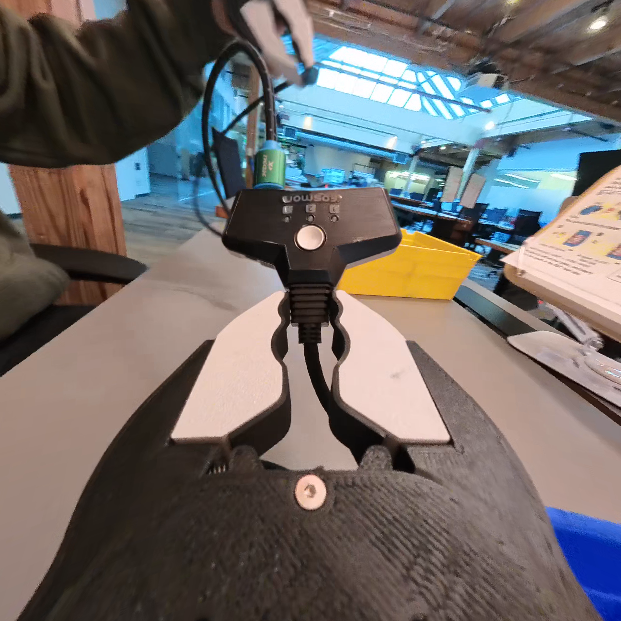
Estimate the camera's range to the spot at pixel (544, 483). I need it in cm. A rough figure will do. 20 centimeters
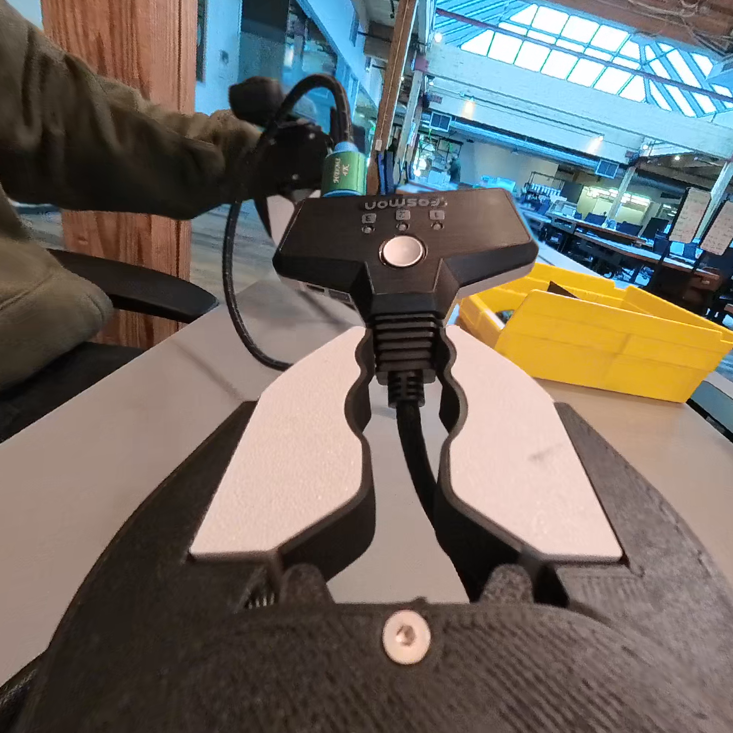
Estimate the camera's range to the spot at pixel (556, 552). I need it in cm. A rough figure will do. 6 centimeters
